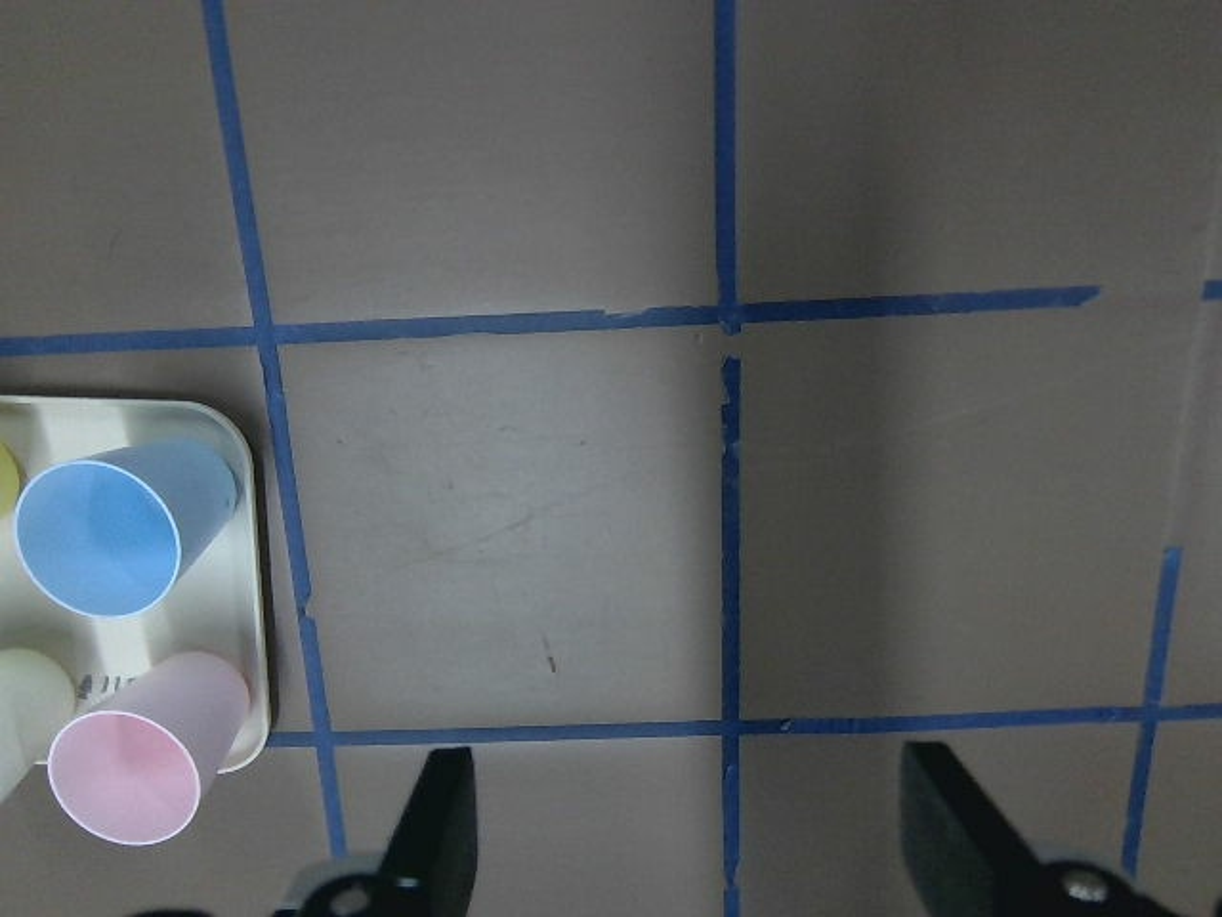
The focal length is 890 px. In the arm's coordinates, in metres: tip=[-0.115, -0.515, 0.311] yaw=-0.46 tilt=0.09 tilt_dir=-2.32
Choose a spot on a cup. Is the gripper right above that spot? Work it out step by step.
Cup: pixel (134, 765)
Where the gripper would land: (658, 451)
Offset right in the picture ≈ -0.287 m
Offset up in the picture ≈ -0.161 m
Picture right, in the arm's axes = (cos(yaw), sin(yaw)) = (cos(-0.46), sin(-0.46)) = (0.896, -0.444)
Picture up, in the arm's axes = (-sin(yaw), cos(yaw)) = (0.444, 0.896)
Move = offset right × picture right + offset up × picture up = -0.287 × (0.896, -0.444) + (-0.161) × (0.444, 0.896) = (-0.329, -0.017) m
Target = tip + move = (-0.115, -0.515) + (-0.329, -0.017) = (-0.444, -0.532) m
Length of the move = √((-0.329)² + (-0.017)²) = 0.329 m
Lined up (within 0.02 m)? 0.329 ≥ 0.02, so no
